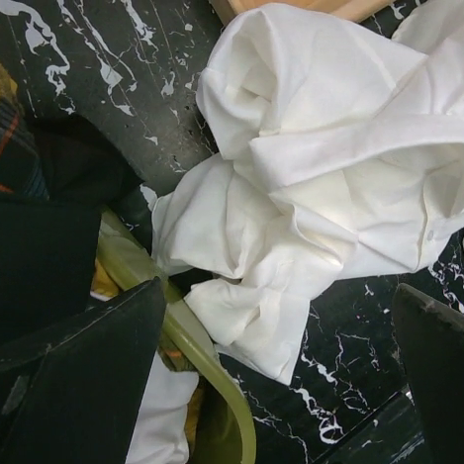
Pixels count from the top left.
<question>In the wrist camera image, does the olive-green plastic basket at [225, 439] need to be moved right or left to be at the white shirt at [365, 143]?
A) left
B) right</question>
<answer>B</answer>
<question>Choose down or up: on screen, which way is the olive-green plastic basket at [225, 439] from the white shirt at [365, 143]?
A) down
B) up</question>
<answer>A</answer>
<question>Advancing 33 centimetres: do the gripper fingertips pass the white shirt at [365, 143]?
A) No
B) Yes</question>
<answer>B</answer>
